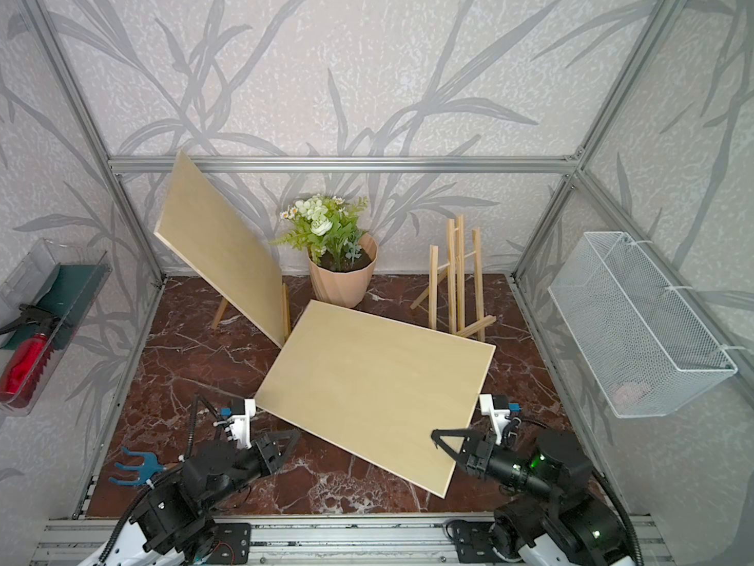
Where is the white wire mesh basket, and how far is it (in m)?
(660, 357), 0.616 m
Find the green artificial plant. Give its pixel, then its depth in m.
(331, 228), 0.932 m
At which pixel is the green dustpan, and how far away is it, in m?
(64, 301), 0.726 m
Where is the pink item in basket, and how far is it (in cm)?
(625, 394), 72.7 cm
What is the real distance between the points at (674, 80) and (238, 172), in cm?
94.7
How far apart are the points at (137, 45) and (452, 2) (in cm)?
63.7
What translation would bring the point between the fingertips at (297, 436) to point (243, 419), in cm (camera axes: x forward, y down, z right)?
-4.6, -4.6, -9.7
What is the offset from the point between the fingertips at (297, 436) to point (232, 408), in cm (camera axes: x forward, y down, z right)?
-4.7, -6.8, -11.7
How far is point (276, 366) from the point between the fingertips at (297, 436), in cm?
20.7
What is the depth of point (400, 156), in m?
0.972
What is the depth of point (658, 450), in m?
0.769
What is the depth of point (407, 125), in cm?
91.1
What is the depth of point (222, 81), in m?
0.834
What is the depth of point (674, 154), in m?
0.733
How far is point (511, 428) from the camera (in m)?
0.640
